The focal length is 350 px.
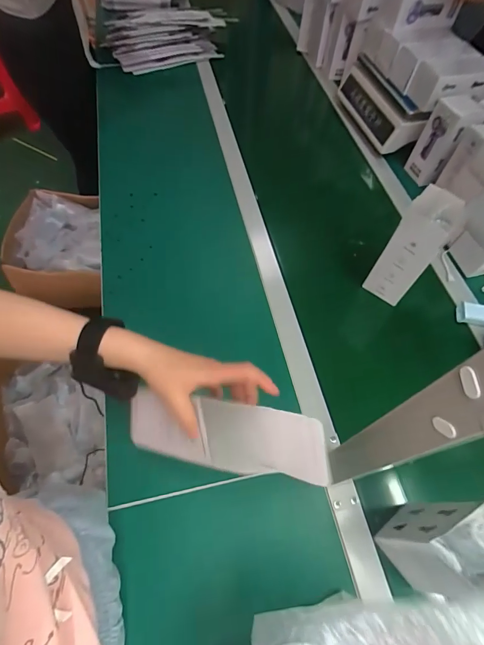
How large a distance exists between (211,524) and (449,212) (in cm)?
55.7

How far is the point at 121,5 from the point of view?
3.936ft

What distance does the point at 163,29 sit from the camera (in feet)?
3.38

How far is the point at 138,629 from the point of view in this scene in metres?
0.39

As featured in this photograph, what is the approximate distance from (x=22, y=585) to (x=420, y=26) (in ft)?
4.00

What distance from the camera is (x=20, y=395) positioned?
3.792 ft

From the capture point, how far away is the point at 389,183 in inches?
36.30

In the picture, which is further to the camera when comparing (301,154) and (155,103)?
(301,154)

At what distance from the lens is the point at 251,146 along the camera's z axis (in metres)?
1.43

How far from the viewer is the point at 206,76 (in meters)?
1.11

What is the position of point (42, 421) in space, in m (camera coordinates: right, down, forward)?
(-0.626, 0.313, 1.093)

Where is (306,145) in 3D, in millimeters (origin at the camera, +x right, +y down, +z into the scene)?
(247, -680, 1333)

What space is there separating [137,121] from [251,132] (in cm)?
49.1

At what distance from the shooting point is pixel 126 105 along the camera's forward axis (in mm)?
1051

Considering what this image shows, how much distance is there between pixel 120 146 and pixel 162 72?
0.892 ft

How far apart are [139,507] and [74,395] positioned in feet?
2.63

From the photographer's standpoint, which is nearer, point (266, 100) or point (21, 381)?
point (21, 381)

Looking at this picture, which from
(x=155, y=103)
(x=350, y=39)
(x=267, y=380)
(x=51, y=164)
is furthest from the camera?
(x=51, y=164)

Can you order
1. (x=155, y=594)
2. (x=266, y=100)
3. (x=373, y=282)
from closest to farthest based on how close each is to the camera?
(x=155, y=594), (x=373, y=282), (x=266, y=100)

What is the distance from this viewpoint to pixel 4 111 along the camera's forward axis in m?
1.85

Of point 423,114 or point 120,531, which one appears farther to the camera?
point 423,114

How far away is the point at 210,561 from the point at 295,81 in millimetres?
1409

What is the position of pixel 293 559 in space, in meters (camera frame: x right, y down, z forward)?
(0.064, 0.295, 0.433)
